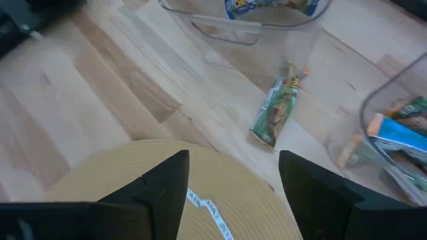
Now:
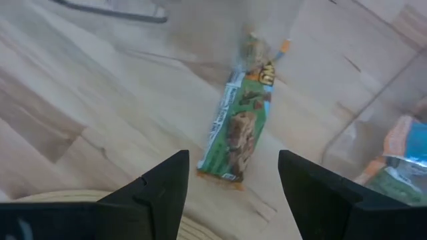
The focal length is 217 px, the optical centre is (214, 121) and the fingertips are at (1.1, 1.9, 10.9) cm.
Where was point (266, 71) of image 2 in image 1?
[294, 80]
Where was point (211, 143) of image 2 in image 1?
[258, 118]
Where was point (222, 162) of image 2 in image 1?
[264, 128]
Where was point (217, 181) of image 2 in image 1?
[258, 143]
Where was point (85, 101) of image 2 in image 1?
[184, 90]
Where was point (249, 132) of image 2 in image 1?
[282, 114]
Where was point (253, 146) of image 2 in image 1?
[283, 122]
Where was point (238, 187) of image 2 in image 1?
[272, 147]
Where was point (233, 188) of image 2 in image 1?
[269, 148]
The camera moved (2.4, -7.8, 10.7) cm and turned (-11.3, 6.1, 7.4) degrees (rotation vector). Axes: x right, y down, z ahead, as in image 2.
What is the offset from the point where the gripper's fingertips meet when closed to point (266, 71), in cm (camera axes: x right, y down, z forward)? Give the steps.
In image 1: (294, 80)
Lens distortion: small
Corrected for the turn = (294, 80) rotated by (11.3, -6.1, -7.4) degrees = (264, 27)
Shift in y = 27 - 71 = -44 px
Pixels from centre = 27 - 121 = -94 px
Depth = (focal length · move down - pixels from centre · move ahead) / shift = (217 · (-7.8) - (-94) · 10.7) / (-44) = (-1692.6 - (-1005.8)) / (-44) = -686.8 / (-44) = 15.6 cm
Right of the camera = (x - centre x) · depth / focal length = (266 - 214) · 15.6 / 217 = 3.7 cm
Down from the camera = (y - centre y) · depth / focal length = (71 - 121) · 15.6 / 217 = -3.6 cm
Offset = (right, down, depth) - fingertips = (3.7, -3.6, 15.6) - (1.1, 1.9, 10.9) = (2.6, -5.5, 4.7) cm
Between the fingers? no
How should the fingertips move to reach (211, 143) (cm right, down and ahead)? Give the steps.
In image 1: (258, 118)
Lens distortion: small
Corrected for the turn = (258, 118) rotated by (11.3, -6.1, -7.4) degrees = (232, 71)
Shift in y = 71 - 143 = -72 px
Pixels from centre = 71 - 121 = -50 px
Depth = (focal length · move down - pixels from centre · move ahead) / shift = (217 · (-7.8) - (-50) · 10.7) / (-72) = (-1692.6 - (-535)) / (-72) = -1157.6 / (-72) = 16.1 cm
Right of the camera = (x - centre x) · depth / focal length = (211 - 214) · 16.1 / 217 = -0.2 cm
Down from the camera = (y - centre y) · depth / focal length = (143 - 121) · 16.1 / 217 = 1.6 cm
Offset = (right, down, depth) - fingertips = (-0.2, 1.6, 16.1) - (1.1, 1.9, 10.9) = (-1.3, -0.3, 5.2) cm
Between the fingers? no
